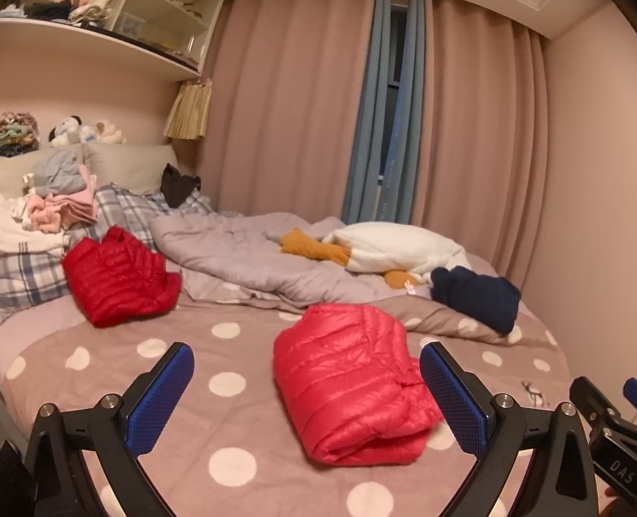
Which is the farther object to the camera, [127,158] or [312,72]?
[312,72]

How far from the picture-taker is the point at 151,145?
1.231 meters

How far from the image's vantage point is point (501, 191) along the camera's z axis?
1240 mm

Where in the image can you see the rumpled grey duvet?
[245,256]

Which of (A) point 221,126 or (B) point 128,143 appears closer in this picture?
(B) point 128,143

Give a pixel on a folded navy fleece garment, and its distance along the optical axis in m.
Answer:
[477, 297], 0.687 m

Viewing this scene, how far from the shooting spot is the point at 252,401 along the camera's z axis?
15.56 inches

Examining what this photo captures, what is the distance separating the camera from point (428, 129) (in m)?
1.229

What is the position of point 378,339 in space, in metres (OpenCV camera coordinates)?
(0.098, 0.130, 0.410)

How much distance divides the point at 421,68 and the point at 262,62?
3.125 ft

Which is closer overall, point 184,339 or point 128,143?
point 184,339

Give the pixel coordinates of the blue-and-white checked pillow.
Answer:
[28,273]

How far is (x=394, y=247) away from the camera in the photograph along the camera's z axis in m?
0.871

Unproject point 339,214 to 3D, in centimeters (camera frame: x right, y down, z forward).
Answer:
(11.7, -24.6, 148.4)

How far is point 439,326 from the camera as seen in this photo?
0.673 metres

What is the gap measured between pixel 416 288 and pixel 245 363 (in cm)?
52.5

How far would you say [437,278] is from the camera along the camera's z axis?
0.740 meters

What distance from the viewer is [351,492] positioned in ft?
0.825

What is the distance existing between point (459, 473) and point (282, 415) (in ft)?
1.021

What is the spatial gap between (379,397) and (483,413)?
0.273 meters
